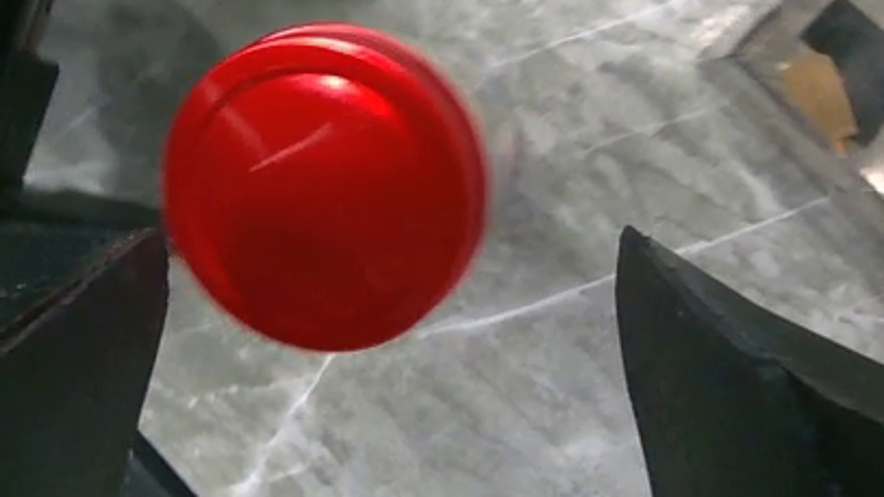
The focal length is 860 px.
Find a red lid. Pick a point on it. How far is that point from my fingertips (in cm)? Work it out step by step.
Where the fingertips would meet: at (384, 252), depth ≈ 14.9 cm
Red lid: at (324, 159), depth ≈ 15.6 cm
Ahead = object depth − fingertip depth = 15.6 − 14.9 = 0.7 cm
Right of the fingertips ≈ -1.1 cm
Down from the fingertips ≈ -1.6 cm
Straight-line distance = √(ahead² + right² + down²) = √(0.7² + (-1.1)² + (-1.6)²) = 2.1 cm
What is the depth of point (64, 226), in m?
0.22
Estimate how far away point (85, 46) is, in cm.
30.2
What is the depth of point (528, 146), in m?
0.28
